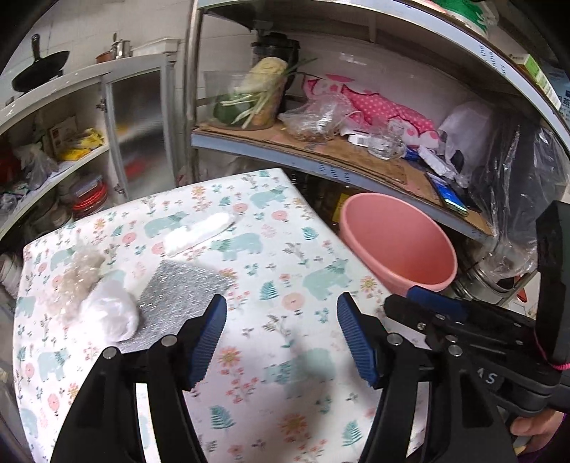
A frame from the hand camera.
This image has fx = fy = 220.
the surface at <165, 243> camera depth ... 24.5cm
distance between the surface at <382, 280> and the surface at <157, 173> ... 74.6cm
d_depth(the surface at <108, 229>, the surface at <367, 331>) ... 17.2cm
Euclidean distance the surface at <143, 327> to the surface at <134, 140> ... 73.3cm
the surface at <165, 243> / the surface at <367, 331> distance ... 24.6cm
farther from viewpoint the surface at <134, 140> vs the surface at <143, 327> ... the surface at <134, 140>
